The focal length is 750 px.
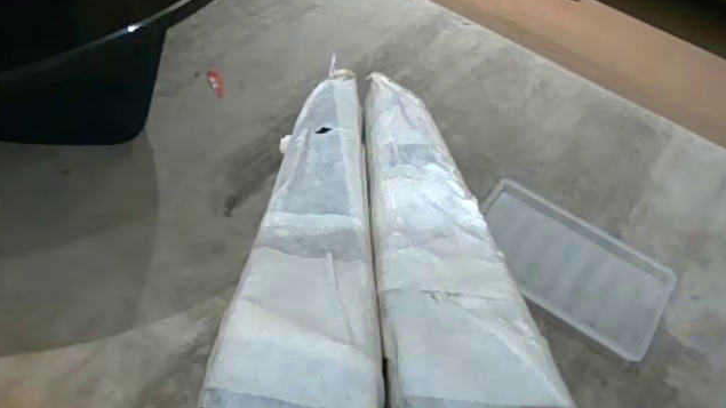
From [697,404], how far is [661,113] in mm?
601

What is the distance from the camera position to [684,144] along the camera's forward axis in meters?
1.31

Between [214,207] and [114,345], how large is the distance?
0.24 metres

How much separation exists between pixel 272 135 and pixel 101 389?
18.28 inches

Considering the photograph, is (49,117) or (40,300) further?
(49,117)

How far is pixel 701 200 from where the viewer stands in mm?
1216

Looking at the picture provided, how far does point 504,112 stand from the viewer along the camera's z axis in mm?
1270

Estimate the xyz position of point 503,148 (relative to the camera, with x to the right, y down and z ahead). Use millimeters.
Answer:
(220, -91, 1205)

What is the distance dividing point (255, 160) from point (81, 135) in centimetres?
24.9

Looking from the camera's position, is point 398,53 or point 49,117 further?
point 398,53

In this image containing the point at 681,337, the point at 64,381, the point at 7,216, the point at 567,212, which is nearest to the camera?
the point at 64,381

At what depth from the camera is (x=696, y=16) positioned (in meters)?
1.65

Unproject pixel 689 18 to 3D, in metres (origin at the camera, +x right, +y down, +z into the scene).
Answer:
(0.705, -0.405, 1.648)

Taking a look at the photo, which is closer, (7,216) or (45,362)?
(45,362)

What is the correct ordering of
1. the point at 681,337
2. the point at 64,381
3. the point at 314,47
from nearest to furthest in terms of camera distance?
the point at 64,381 < the point at 681,337 < the point at 314,47

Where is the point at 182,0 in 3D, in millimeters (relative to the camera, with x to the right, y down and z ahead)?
(-141, -158, 554)

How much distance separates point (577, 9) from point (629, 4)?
0.14 meters

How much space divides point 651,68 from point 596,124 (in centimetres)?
27.2

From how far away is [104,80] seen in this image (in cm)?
92.9

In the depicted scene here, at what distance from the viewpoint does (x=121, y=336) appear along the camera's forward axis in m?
0.83

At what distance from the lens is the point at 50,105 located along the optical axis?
94.9 centimetres

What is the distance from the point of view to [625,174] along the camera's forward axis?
1223mm

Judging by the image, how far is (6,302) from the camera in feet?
2.72
